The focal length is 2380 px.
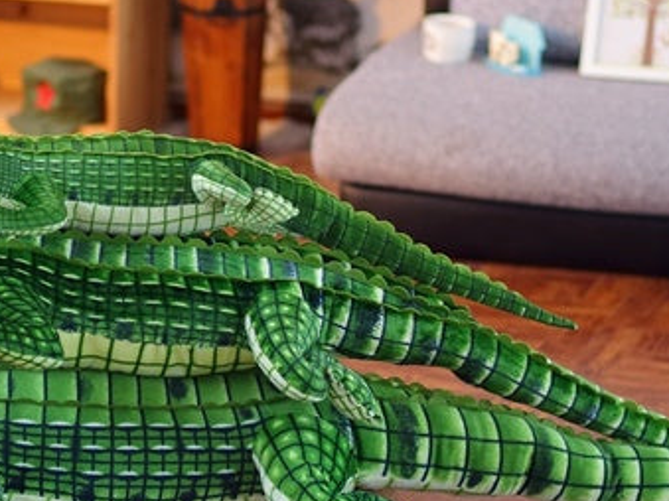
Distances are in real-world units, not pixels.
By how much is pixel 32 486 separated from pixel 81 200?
38cm

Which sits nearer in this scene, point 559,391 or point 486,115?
point 559,391

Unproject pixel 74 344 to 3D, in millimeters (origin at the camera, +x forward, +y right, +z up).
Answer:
(3097, -341, -123)

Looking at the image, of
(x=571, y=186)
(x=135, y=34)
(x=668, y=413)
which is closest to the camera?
(x=668, y=413)

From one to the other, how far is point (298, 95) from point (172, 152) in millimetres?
2575

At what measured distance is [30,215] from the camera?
3053mm

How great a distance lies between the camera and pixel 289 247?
3.24m

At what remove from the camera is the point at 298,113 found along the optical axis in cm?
573

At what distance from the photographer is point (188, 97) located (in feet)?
17.8

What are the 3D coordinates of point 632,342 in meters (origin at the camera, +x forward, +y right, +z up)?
(4.19, 0.52, -0.16)

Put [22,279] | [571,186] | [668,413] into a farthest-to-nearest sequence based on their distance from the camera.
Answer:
1. [571,186]
2. [668,413]
3. [22,279]

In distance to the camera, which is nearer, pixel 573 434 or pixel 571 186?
pixel 573 434

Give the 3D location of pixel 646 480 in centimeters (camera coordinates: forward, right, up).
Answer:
(331, 43, -32)

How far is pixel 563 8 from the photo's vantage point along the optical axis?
506 centimetres

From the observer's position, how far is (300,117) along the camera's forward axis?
5.73 meters

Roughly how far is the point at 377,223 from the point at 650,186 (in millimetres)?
1229

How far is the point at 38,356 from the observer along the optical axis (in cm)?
306

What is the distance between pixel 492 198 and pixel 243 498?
5.08 ft

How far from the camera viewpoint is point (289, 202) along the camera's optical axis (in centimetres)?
325

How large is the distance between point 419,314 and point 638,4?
1921mm

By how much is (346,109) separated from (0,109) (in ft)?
3.87

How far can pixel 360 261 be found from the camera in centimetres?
333

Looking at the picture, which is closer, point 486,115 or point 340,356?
point 340,356
